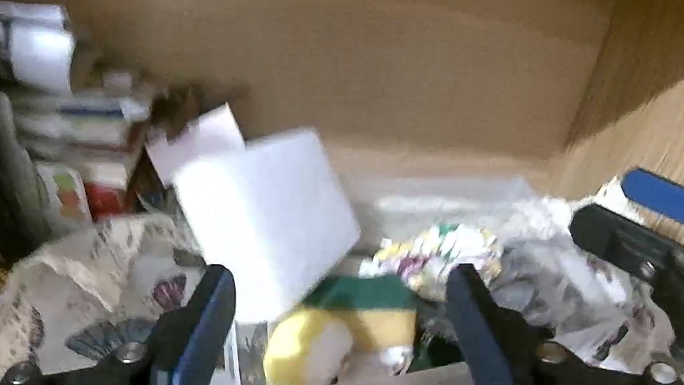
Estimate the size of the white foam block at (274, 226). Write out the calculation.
Real span ≈ 7.8 cm
Edge pixels: (239, 150), (305, 294)
Apparent span = √((305 − 239)² + (294 − 150)²) = 158 px
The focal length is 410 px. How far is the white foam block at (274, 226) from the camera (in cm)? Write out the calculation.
Depth = focal length × real span / apparent span = 410 × 7.8 / 158 = 20.2 cm
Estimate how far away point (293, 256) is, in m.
0.20
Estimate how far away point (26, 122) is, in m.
0.19
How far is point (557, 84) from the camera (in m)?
0.46
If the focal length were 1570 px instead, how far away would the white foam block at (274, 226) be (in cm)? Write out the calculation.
Depth = focal length × real span / apparent span = 1570 × 7.8 / 158 = 77.5 cm
